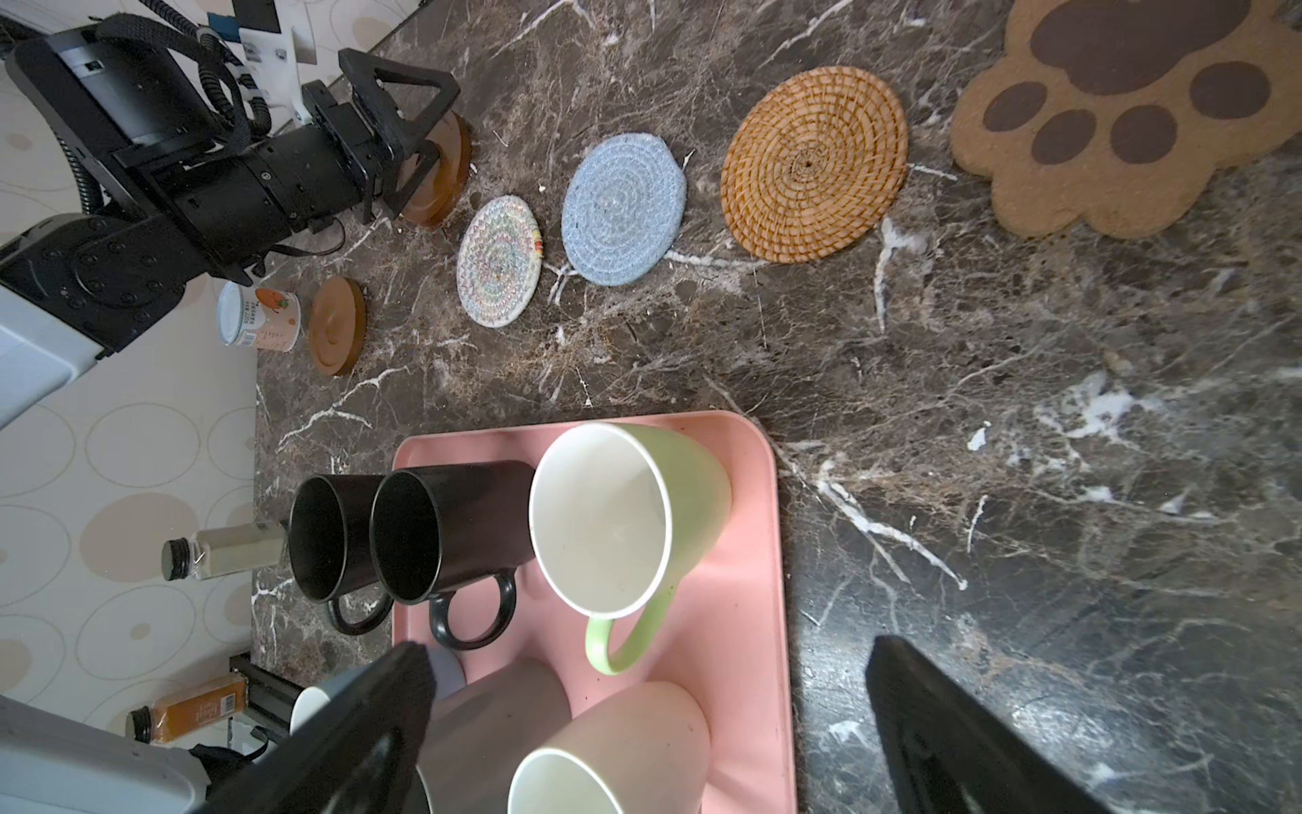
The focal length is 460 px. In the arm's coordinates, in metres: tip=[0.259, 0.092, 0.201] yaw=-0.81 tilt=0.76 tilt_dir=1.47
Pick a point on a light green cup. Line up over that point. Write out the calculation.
Light green cup: at (630, 498)
Going straight down, the gripper lands at: (824, 524)
Offset right in the image ≈ -0.100 m
Offset up in the image ≈ 0.012 m
Image right, in the arm's axes = (cos(yaw), sin(yaw)) = (cos(-0.81), sin(-0.81)) = (0.689, -0.724)
Image up, in the arm's axes = (-sin(yaw), cos(yaw)) = (0.724, 0.689)
Move = offset right * image right + offset up * image up = -0.100 * (0.689, -0.724) + 0.012 * (0.724, 0.689) = (-0.060, 0.081) m
Target = tip + move = (0.259, 0.092) + (-0.060, 0.081) = (0.199, 0.173) m
Length of the move = sqrt((-0.060)^2 + 0.081^2) = 0.101 m
Lined up already (within 0.02 m)? 0.101 >= 0.02, so no
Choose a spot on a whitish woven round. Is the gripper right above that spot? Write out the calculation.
Whitish woven round: at (621, 216)
Going straight down, the gripper lands at: (824, 524)
Offset right in the image ≈ -0.133 m
Offset up in the image ≈ 0.198 m
Image right, in the arm's axes = (cos(yaw), sin(yaw)) = (cos(-0.81), sin(-0.81)) = (0.689, -0.724)
Image up, in the arm's axes = (-sin(yaw), cos(yaw)) = (0.724, 0.689)
Move = offset right * image right + offset up * image up = -0.133 * (0.689, -0.724) + 0.198 * (0.724, 0.689) = (0.052, 0.233) m
Target = tip + move = (0.259, 0.092) + (0.052, 0.233) = (0.311, 0.325) m
Length of the move = sqrt(0.052^2 + 0.233^2) = 0.239 m
Lined up (within 0.02 m)? 0.239 >= 0.02, so no
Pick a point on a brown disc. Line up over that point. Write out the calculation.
Brown disc: at (816, 165)
Going straight down, the gripper lands at: (824, 524)
Offset right in the image ≈ 0.003 m
Offset up in the image ≈ 0.195 m
Image right, in the arm's axes = (cos(yaw), sin(yaw)) = (cos(-0.81), sin(-0.81)) = (0.689, -0.724)
Image up, in the arm's axes = (-sin(yaw), cos(yaw)) = (0.724, 0.689)
Move = offset right * image right + offset up * image up = 0.003 * (0.689, -0.724) + 0.195 * (0.724, 0.689) = (0.143, 0.132) m
Target = tip + move = (0.259, 0.092) + (0.143, 0.132) = (0.402, 0.224) m
Length of the move = sqrt(0.143^2 + 0.132^2) = 0.195 m
Lined up already (within 0.02 m)? 0.195 >= 0.02, so no
